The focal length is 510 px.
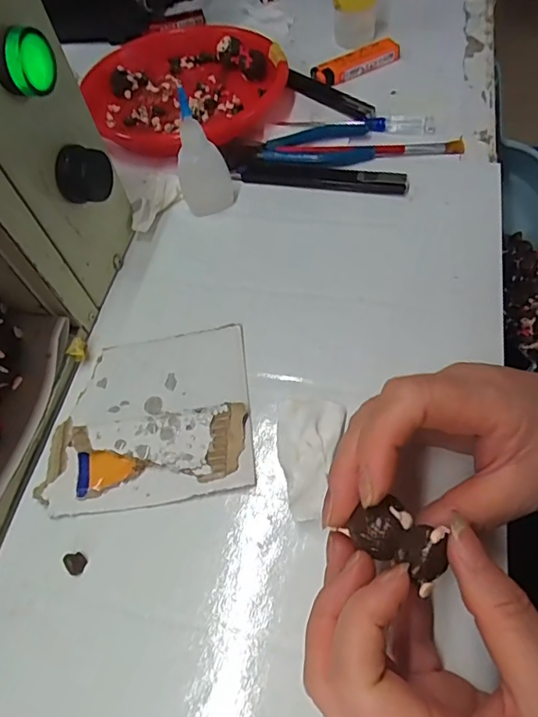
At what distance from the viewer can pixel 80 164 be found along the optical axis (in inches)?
11.04

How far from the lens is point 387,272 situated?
0.327 m

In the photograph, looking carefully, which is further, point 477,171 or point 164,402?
point 477,171

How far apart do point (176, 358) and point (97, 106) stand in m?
0.275

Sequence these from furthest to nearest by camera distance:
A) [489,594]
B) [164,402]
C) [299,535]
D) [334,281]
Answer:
[334,281] → [164,402] → [299,535] → [489,594]

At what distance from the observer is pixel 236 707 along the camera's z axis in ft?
0.726

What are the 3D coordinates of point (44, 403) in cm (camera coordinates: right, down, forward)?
(-13.1, 2.6, 29.4)

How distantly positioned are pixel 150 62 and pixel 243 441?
1.269 ft

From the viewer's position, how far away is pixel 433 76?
1.414 feet

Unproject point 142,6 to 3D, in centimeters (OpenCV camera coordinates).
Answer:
(-12.2, -33.9, 48.8)

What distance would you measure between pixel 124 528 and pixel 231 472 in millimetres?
63

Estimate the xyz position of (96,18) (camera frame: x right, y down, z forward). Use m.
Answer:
(-0.170, -0.336, 0.500)

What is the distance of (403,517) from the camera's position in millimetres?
201

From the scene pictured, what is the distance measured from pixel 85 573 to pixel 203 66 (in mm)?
438

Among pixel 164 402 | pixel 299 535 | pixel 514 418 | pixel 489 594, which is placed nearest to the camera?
pixel 489 594

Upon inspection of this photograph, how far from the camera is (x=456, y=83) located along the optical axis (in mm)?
428

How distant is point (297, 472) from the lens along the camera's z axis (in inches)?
10.53

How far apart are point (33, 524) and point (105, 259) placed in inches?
6.78

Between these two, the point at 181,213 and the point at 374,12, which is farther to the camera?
the point at 374,12

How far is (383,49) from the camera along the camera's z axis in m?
0.443

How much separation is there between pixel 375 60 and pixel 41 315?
354 millimetres

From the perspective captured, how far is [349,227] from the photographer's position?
1.162 feet

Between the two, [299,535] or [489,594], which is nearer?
[489,594]
